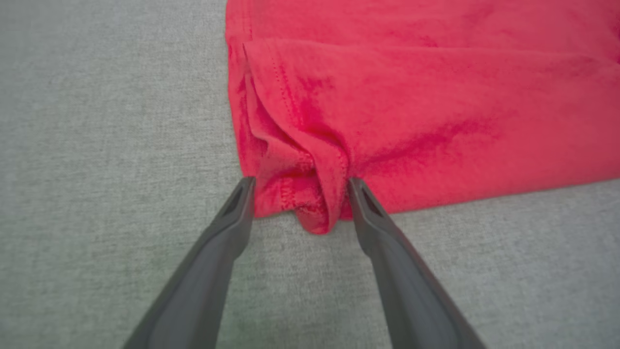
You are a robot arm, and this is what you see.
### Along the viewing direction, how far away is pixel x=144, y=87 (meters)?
Close to 0.138 m.

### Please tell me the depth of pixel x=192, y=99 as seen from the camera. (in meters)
Roughly 0.134 m.

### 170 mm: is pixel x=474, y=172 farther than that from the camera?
no

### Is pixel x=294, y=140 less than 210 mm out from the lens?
yes

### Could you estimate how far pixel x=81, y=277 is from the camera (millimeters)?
It's about 94 mm away.

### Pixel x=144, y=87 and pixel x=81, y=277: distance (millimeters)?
Estimated: 102 mm.

